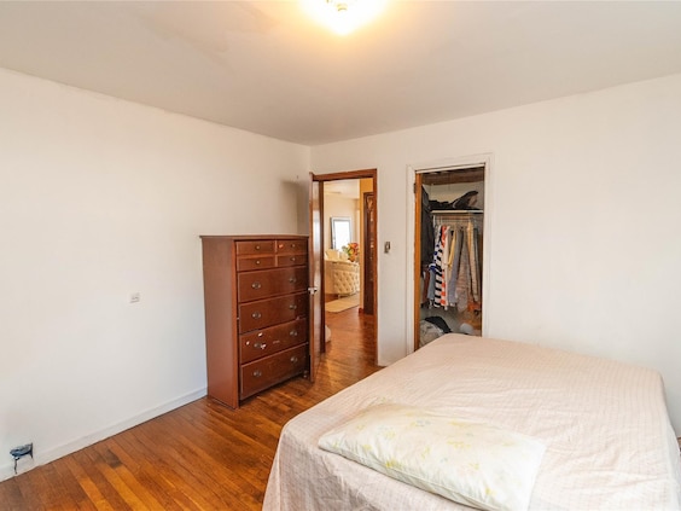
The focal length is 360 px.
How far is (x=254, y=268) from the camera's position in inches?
114

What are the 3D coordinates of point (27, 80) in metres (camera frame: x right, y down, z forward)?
(-1.85, -1.04, 2.14)

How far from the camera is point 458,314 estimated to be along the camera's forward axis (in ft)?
13.3

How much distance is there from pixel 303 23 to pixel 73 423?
2.78m

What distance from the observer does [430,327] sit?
12.9 ft

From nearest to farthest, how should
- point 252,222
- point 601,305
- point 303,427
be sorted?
point 303,427
point 601,305
point 252,222

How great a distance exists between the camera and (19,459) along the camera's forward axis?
215 cm

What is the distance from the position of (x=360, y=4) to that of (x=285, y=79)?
850 mm

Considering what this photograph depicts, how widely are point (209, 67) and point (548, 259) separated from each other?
2.62 meters

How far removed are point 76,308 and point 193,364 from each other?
1026mm

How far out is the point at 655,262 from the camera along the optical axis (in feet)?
7.34

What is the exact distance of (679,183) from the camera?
7.03 ft

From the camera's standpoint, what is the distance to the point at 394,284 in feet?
11.4

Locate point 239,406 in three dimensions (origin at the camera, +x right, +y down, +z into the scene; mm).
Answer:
(-809, 1215, 2875)

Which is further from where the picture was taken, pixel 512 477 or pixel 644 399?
pixel 644 399

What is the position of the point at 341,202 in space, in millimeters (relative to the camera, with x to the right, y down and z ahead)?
(21, -1259, 8431)

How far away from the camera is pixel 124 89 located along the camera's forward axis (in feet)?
7.79

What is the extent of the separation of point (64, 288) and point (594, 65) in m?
3.49

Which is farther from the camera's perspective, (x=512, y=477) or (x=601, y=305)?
(x=601, y=305)

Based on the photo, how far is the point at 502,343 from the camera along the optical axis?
95.9 inches

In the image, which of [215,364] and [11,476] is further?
[215,364]

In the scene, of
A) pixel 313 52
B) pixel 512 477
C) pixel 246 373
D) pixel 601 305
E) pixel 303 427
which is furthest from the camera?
pixel 246 373

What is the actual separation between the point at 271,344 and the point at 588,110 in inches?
118
